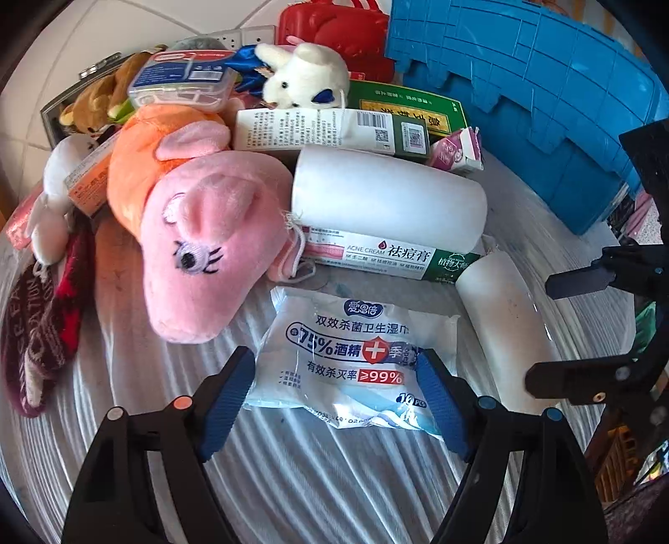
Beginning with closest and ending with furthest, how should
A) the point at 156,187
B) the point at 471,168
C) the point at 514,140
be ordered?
the point at 156,187, the point at 471,168, the point at 514,140

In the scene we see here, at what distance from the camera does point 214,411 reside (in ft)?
0.225

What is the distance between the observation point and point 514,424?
59 millimetres

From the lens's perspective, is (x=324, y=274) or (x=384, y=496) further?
(x=324, y=274)

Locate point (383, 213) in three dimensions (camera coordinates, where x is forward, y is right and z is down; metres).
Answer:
(0.116, 0.024, -0.032)

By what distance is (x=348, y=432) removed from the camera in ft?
0.370

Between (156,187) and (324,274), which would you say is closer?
(156,187)

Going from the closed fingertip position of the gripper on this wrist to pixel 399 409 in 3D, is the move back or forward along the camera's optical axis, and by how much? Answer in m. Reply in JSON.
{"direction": "back", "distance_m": 0.025}

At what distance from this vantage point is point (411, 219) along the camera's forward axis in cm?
11.6

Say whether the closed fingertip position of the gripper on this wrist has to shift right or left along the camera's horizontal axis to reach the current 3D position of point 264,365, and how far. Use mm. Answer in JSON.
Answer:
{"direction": "left", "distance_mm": 31}

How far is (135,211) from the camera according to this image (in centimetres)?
11.8

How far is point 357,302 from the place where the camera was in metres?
0.134

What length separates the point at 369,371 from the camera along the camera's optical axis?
4.48 inches

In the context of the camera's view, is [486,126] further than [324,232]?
Yes

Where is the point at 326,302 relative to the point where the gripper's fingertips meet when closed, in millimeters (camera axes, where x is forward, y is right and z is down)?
(4, -3, -25)

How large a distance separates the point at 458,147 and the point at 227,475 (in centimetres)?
23.5

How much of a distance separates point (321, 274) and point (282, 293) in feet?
0.122

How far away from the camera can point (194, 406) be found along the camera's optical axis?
0.220 ft

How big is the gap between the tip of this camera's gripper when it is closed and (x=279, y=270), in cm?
5.4

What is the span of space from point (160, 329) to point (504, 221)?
0.312 metres

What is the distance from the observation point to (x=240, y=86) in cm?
15.2

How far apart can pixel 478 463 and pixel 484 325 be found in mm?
101

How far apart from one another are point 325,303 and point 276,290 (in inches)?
1.13

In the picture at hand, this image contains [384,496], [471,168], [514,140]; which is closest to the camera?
[384,496]

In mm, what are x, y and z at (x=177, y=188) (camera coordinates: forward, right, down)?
(106, -78, -47)

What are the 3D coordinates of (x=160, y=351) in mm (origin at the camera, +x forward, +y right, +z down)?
(125, -104, 41)

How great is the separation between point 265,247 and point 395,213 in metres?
0.065
